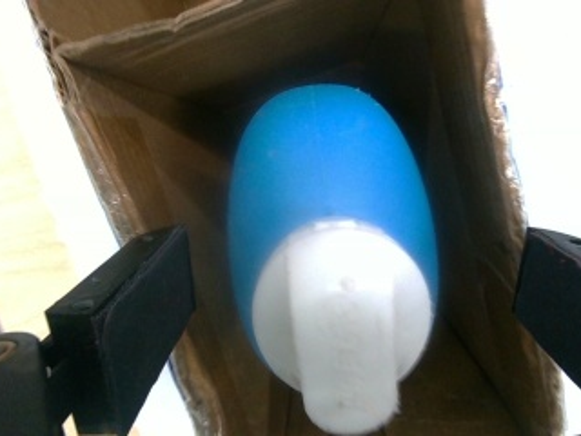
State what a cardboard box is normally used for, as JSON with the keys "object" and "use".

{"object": "cardboard box", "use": "storing, packing or shipping items"}

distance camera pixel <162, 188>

132 millimetres

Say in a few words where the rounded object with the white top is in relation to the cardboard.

Inside the open cardboard box.

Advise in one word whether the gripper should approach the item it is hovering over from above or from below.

Above

